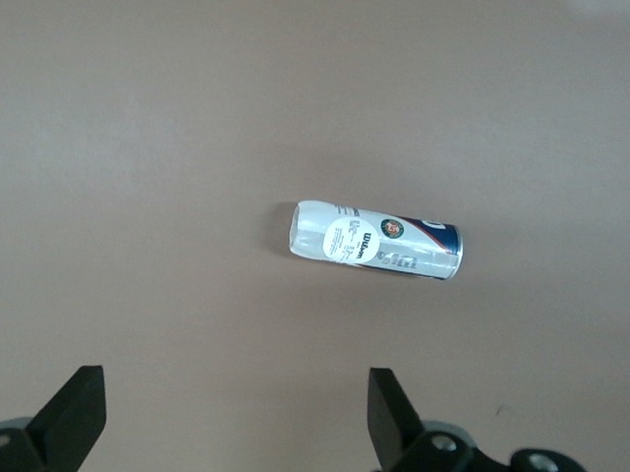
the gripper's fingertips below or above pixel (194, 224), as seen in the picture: below
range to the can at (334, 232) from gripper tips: 0.394m
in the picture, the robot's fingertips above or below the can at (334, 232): below
